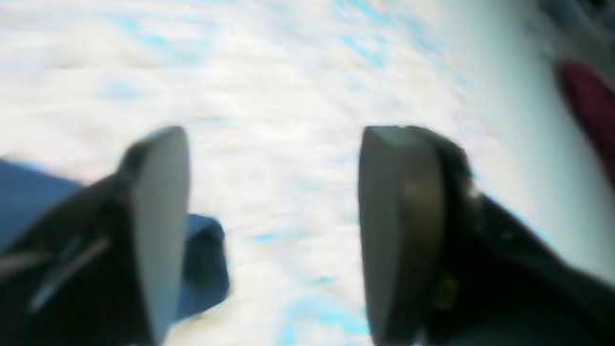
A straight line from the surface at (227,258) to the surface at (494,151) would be 46.0cm long.
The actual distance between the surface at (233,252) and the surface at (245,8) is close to 21.7cm.
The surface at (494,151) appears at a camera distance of 66.1cm.
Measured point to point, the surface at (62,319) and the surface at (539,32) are 113.9cm apart.
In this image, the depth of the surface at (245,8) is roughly 43.0cm.
